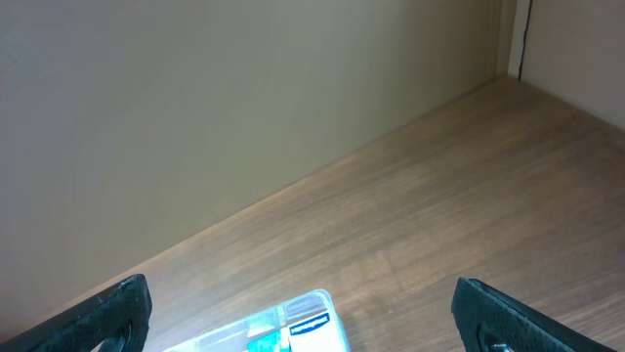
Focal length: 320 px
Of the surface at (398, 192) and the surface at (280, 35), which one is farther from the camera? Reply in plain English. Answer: The surface at (398, 192) is further.
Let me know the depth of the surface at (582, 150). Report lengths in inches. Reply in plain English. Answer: That's 22.7 in.
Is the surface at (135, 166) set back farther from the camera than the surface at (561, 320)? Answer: Yes.
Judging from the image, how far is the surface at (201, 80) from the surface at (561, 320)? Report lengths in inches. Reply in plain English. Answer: 26.7 in
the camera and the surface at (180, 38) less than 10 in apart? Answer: No.
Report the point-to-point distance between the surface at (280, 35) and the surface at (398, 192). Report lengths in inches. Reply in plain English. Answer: Roughly 15.4 in.
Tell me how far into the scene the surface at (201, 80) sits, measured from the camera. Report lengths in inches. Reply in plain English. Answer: That's 23.1 in.
